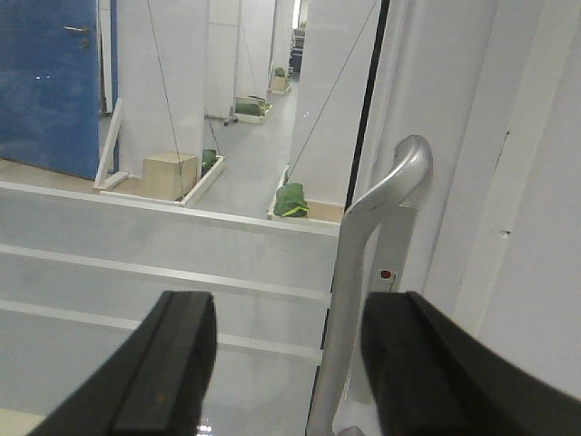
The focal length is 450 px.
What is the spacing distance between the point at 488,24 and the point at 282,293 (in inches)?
11.33

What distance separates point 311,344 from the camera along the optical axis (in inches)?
17.74

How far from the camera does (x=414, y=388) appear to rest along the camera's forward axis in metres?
0.08

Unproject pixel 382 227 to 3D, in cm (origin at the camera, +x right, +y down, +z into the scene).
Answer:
(8.2, 2.2, 39.3)

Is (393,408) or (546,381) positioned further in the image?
(546,381)

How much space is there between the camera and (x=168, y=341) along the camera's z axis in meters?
0.09

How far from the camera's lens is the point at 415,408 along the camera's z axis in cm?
7.3

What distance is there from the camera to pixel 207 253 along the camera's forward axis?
16.83 inches

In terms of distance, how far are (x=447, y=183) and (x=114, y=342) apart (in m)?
0.37

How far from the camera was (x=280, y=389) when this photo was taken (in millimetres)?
476

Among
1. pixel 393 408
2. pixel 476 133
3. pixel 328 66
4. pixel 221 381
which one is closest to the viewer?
pixel 393 408

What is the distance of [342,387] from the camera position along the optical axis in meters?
0.39

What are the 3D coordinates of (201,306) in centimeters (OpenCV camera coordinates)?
(-2.0, 2.4, 10.3)

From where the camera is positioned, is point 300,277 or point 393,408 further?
point 300,277

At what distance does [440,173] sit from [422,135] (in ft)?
0.12

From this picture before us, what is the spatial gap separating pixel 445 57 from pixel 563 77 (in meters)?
0.09

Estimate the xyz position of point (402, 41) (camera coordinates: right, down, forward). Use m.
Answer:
(0.090, -0.128, 0.360)

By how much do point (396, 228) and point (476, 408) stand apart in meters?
0.33

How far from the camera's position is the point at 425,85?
1.186ft

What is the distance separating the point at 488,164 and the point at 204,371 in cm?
33.4

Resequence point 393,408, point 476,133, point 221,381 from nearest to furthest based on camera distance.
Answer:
point 393,408
point 476,133
point 221,381

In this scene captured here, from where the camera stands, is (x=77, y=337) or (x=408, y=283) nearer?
(x=408, y=283)

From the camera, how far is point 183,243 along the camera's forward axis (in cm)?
42.6
